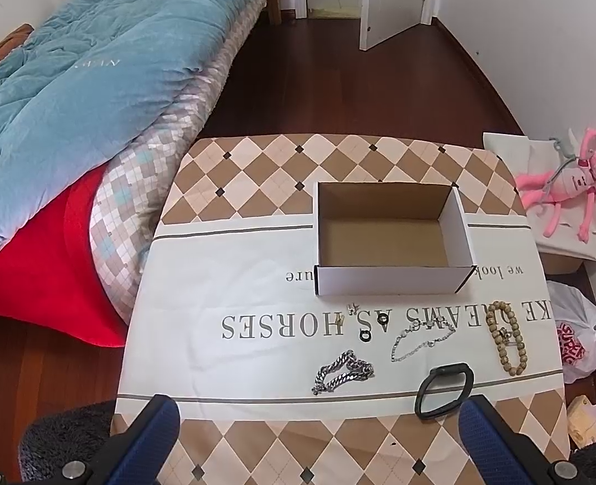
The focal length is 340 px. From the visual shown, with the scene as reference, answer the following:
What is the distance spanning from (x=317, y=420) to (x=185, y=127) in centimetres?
58.5

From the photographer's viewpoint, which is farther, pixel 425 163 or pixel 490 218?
pixel 425 163

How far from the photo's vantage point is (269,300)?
40.7cm

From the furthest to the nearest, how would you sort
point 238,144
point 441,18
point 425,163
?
point 441,18 → point 238,144 → point 425,163

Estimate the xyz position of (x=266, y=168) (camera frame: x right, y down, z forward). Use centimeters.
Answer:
(-5.0, -11.7, 53.2)

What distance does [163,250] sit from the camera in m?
0.460

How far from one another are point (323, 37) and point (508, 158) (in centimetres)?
143.4

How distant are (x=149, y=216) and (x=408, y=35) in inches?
81.60

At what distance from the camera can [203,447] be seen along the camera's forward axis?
0.313 m

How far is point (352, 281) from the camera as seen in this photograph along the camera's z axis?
0.375 metres

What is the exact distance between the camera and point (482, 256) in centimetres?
42.3

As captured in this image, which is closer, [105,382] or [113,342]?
[113,342]

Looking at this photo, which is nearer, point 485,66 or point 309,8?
point 485,66

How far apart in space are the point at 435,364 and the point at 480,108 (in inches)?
57.82

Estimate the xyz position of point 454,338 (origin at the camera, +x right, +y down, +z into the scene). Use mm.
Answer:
(187, 110, 363)

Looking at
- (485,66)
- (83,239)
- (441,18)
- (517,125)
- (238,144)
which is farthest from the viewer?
(441,18)

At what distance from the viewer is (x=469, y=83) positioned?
149.3 cm

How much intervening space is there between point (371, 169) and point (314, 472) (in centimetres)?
42.9

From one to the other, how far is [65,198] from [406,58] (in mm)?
1781

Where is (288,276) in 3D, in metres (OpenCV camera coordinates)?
(-0.012, 0.042, 0.423)

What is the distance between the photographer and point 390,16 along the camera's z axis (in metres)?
1.635

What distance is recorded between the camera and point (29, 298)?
1.820ft

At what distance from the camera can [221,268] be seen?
0.437 metres
